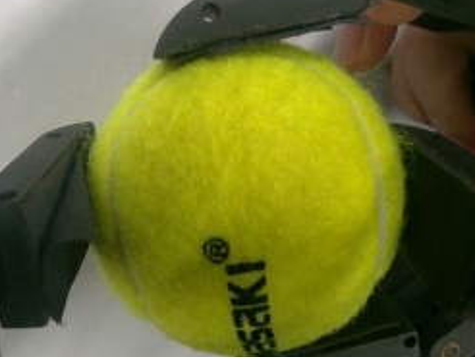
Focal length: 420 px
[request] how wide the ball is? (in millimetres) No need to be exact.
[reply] 55 mm
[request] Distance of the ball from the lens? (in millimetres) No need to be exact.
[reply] 61 mm
